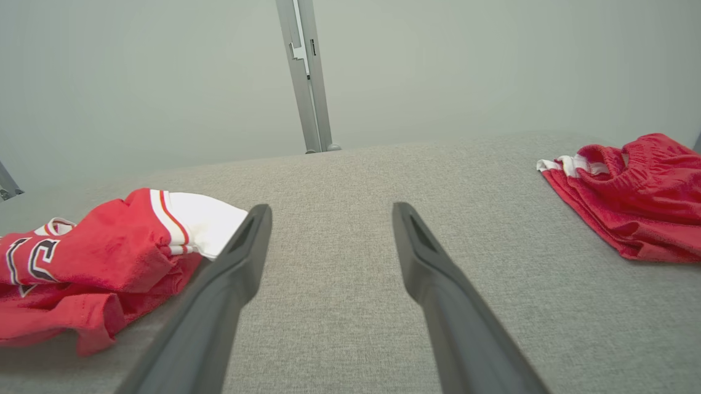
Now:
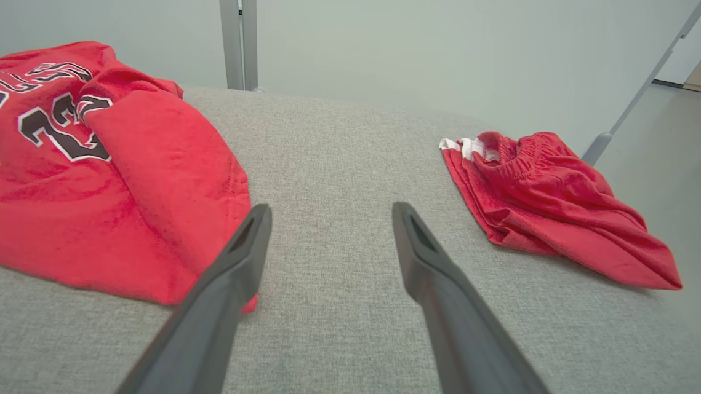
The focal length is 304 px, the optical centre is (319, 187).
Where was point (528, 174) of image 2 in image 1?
[647, 183]
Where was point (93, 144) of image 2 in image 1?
hidden
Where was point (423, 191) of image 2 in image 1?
[535, 217]
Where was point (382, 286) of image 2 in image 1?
[524, 316]
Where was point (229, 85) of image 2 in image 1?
[307, 146]
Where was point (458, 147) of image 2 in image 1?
[559, 166]
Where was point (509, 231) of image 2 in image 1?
[642, 244]
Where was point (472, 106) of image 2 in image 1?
[552, 116]
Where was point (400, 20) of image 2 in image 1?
[456, 54]
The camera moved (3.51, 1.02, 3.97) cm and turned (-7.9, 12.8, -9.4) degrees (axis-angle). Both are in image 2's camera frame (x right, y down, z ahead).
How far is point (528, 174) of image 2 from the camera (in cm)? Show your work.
In image 1: (647, 183)
Lens distortion: too large to triangulate
Depth by eye ≈ 24.6 cm
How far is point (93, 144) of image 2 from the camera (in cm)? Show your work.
In image 1: hidden, so can't triangulate
Depth by eye ≈ 24.9 cm
